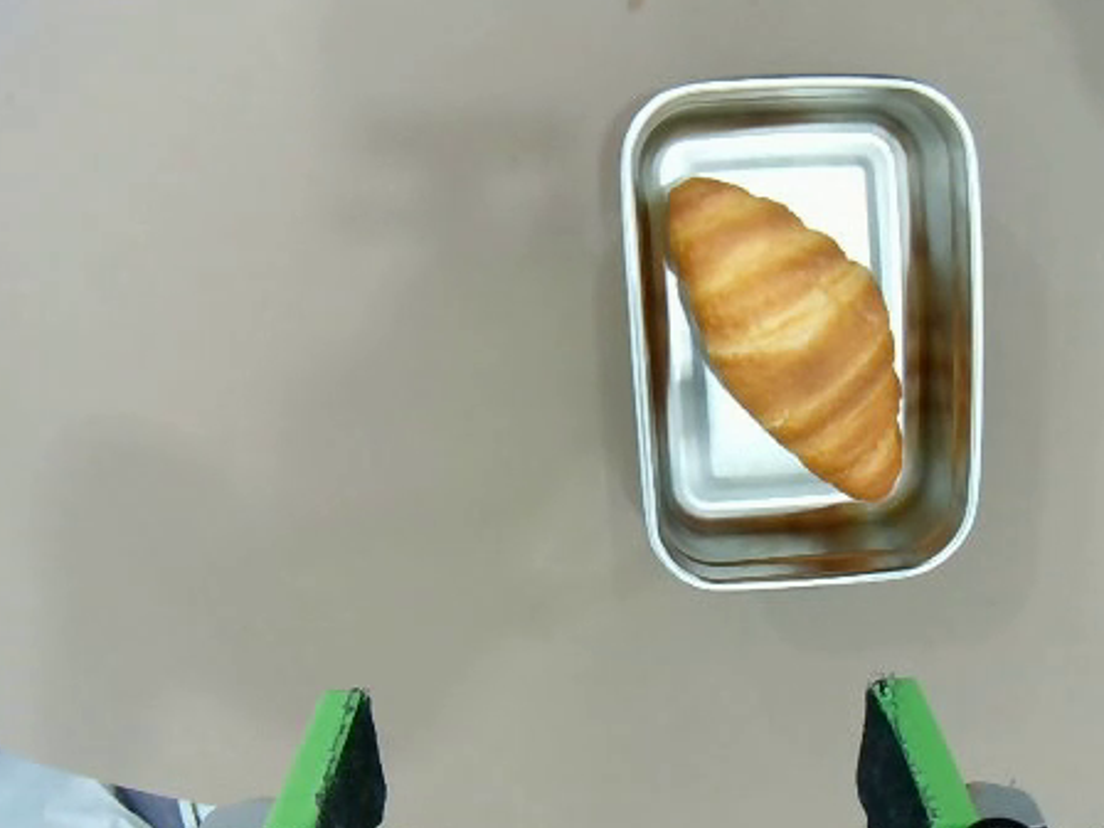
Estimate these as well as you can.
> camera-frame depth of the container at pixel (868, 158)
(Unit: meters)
0.335 meters
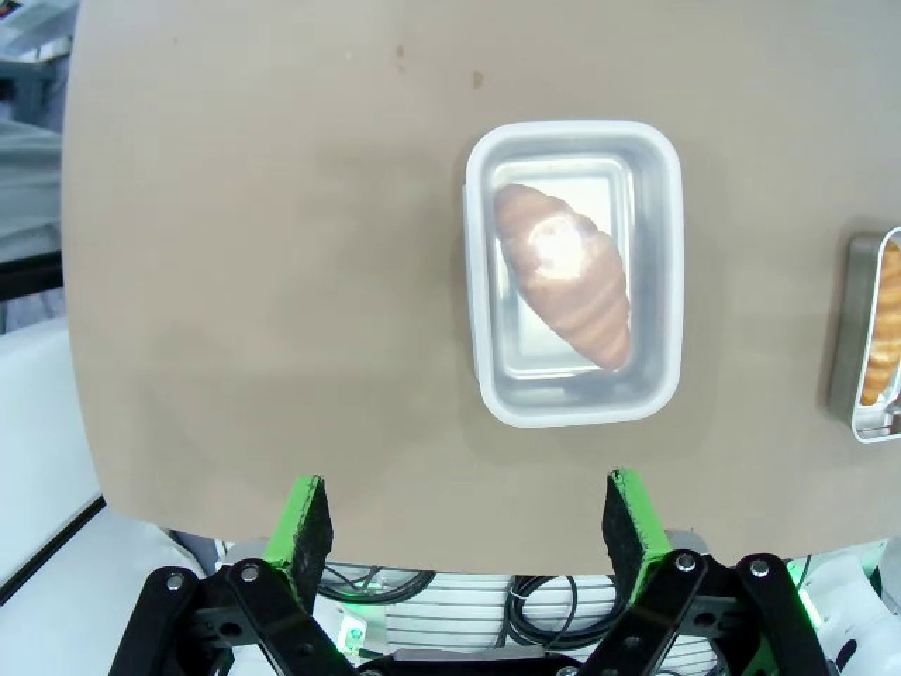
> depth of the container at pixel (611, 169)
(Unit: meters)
0.335 meters
